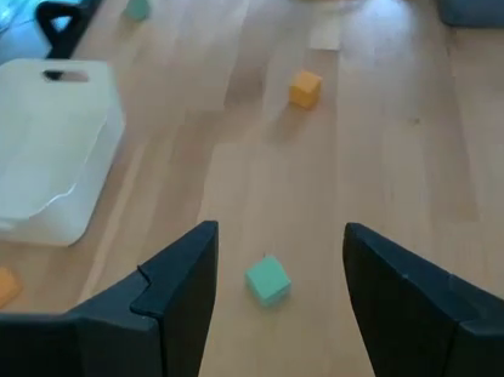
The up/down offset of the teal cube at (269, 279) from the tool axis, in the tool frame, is 0.15 meters down.
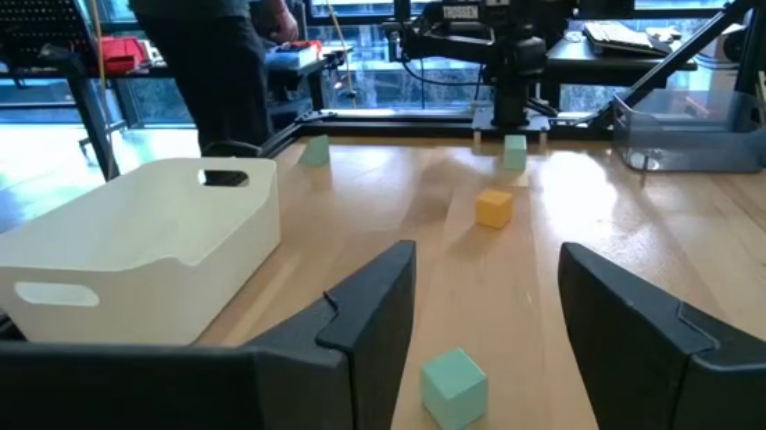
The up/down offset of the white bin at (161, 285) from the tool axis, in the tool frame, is 0.11 meters down.
